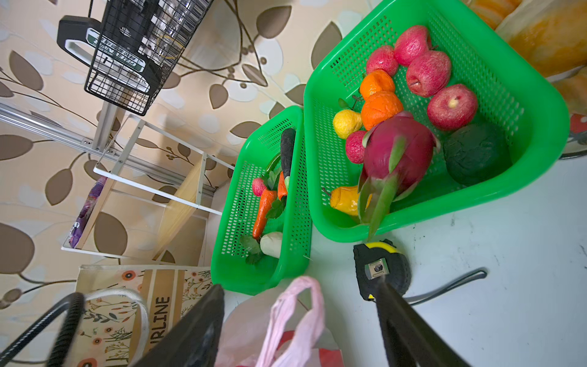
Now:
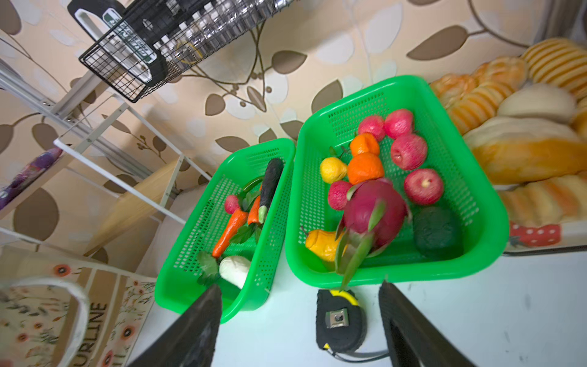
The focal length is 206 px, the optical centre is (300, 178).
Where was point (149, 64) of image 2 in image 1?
[141, 73]
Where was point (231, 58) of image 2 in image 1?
[217, 40]
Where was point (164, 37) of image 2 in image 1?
[143, 39]
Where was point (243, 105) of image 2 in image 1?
[244, 86]
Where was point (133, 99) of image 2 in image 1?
[142, 112]
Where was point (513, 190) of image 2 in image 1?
[575, 74]
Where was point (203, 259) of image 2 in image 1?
[246, 241]
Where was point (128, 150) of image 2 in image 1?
[162, 163]
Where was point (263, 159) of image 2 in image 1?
[277, 134]
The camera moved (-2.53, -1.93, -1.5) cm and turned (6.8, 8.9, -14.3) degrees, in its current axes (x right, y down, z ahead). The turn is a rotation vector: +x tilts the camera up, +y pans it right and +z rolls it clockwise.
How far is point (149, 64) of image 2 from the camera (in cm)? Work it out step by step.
In image 1: (141, 73)
Lens distortion: small, but non-square pixels can throw off triangulation
Estimated depth ≈ 35.0 cm
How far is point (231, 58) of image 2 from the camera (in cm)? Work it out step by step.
In image 1: (217, 40)
Lens distortion: small, but non-square pixels can throw off triangulation
Estimated depth ≈ 48.1 cm
